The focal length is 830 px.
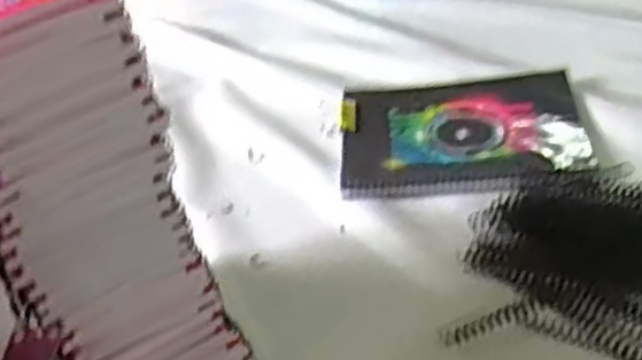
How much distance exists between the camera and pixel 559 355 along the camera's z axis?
517 millimetres

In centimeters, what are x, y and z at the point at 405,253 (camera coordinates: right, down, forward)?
(6.4, 5.6, 61.1)

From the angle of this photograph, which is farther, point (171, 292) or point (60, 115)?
point (171, 292)

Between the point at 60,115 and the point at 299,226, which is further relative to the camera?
the point at 299,226

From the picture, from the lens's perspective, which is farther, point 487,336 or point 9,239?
point 487,336

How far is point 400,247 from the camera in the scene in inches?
24.33

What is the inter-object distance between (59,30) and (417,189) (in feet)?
1.125

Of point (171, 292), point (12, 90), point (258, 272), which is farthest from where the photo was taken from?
point (258, 272)

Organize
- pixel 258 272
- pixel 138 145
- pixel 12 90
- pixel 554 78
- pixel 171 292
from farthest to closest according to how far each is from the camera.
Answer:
pixel 554 78 > pixel 258 272 > pixel 171 292 > pixel 138 145 > pixel 12 90

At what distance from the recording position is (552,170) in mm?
647

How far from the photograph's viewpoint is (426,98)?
29.97 inches

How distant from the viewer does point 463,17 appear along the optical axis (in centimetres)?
90.4

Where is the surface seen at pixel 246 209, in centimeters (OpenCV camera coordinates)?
(-5.9, 2.5, 68.9)

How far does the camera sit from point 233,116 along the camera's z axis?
795mm

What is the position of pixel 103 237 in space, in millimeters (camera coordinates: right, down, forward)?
(-111, 31, 449)

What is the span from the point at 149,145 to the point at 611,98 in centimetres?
44.7

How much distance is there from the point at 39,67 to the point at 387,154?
358 millimetres

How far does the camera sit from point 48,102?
1.307ft

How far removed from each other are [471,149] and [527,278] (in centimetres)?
16.6

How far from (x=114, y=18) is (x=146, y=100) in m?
0.042

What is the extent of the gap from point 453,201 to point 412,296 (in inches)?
4.05

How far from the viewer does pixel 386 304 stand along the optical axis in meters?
0.576

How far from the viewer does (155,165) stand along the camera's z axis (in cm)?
44.5
